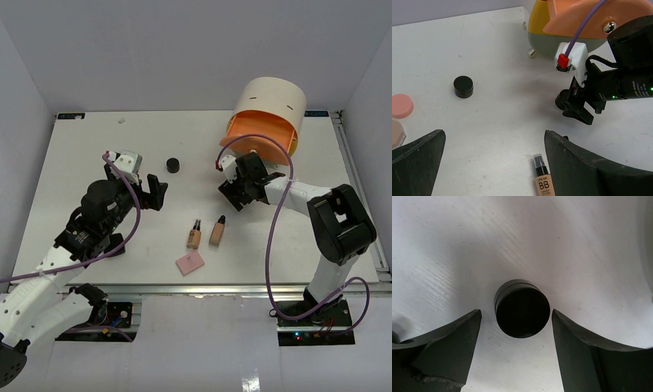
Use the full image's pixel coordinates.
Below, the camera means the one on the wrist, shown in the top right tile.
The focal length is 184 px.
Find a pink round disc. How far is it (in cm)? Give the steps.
Position in the image: (399, 105)
Edge pixels: (399, 93), (399, 118)
Apparent span = 118 - 93 = 25 px
Physical span ≈ 5.7 cm
Distance = focal length × physical span / apparent span = 184 × 5.7 / 25 = 42.0 cm
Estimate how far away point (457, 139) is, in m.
0.40
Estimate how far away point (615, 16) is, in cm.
31.1
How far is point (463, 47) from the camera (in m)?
0.53
